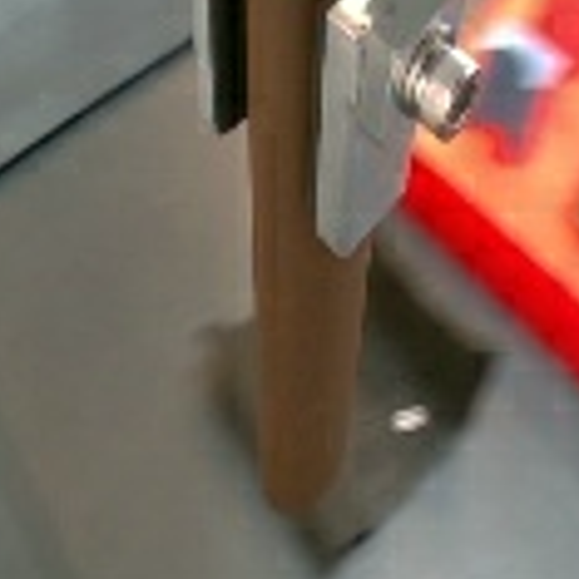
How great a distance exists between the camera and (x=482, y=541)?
0.426 m

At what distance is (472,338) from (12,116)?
320mm

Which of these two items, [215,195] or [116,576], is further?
[215,195]

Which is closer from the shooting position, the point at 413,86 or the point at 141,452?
the point at 413,86

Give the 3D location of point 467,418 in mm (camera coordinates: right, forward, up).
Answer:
(100, 439, -54)

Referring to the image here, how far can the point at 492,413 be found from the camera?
0.455 metres

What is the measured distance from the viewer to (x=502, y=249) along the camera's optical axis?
0.460 meters

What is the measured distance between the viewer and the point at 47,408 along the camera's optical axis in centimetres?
45.1

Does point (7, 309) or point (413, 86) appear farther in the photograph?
point (7, 309)

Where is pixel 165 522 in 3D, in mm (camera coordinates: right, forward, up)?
(-69, 426, -97)

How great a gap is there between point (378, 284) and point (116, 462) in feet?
0.558

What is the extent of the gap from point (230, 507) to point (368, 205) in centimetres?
31.0

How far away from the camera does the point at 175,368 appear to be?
0.463 meters

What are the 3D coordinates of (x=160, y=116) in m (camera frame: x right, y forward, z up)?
(-0.090, 0.538, 0.091)

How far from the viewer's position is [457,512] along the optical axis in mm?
432

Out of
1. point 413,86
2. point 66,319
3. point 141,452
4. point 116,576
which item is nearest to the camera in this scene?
point 413,86

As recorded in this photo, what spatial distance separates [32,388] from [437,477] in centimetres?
24.1

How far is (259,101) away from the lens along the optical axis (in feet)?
0.455

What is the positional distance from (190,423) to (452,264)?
7.15 inches

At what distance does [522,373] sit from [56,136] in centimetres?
32.9

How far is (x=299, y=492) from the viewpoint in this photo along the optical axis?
0.230 metres

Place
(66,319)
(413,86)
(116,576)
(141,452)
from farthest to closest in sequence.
(66,319)
(141,452)
(116,576)
(413,86)

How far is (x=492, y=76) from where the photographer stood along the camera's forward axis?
44.7 cm
